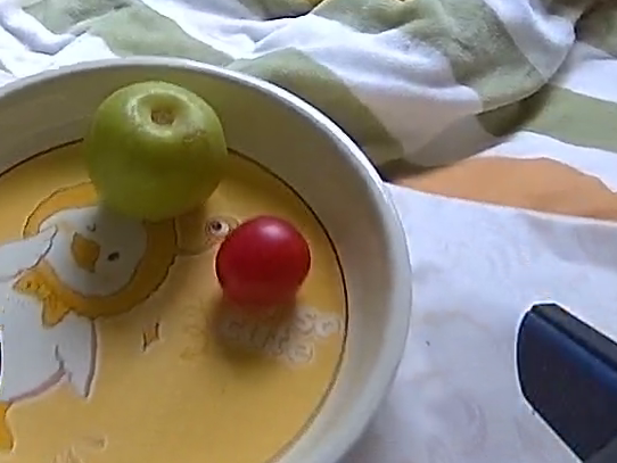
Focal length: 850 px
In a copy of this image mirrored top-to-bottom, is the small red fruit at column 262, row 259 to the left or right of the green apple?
right

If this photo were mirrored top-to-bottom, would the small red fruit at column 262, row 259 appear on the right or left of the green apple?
right

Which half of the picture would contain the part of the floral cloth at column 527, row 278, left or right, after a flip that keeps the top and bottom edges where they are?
left

